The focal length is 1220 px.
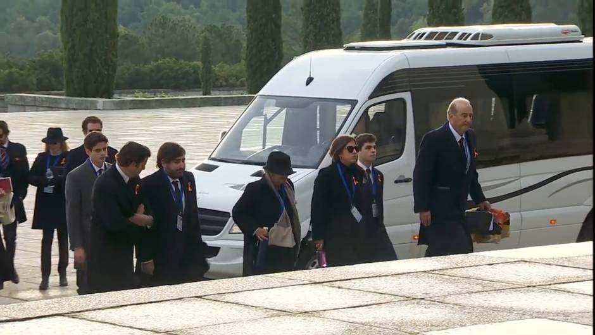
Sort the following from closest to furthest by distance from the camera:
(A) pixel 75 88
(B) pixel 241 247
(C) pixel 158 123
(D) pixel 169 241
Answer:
(D) pixel 169 241 < (B) pixel 241 247 < (C) pixel 158 123 < (A) pixel 75 88

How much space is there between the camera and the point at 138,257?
8359mm

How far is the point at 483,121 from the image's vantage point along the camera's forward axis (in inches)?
463

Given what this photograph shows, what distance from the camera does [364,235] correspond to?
30.1 feet

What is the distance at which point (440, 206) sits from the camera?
964cm

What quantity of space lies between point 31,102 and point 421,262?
28.6 metres

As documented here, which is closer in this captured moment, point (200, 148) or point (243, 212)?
point (243, 212)

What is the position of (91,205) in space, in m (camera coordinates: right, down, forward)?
(-1.53, 0.28, 9.00)

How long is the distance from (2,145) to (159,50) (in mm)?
63187

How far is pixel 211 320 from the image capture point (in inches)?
253

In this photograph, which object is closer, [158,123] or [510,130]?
[510,130]

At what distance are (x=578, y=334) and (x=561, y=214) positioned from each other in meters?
6.03

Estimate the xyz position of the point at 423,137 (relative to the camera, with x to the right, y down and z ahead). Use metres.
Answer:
(1.01, -0.24, 9.77)

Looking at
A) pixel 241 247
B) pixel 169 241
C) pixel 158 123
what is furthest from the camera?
pixel 158 123

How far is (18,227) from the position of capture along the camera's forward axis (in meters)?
14.6

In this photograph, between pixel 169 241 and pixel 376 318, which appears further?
pixel 169 241

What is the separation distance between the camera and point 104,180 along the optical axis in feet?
26.5

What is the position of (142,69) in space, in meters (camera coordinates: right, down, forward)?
(-7.24, -4.59, 56.91)

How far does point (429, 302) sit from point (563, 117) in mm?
5701

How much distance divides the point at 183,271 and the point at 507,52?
16.6ft

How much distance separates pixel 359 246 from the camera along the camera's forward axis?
9.17 metres

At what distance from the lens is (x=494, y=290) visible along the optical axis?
24.3 ft

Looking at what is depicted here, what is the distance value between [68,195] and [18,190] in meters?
1.86
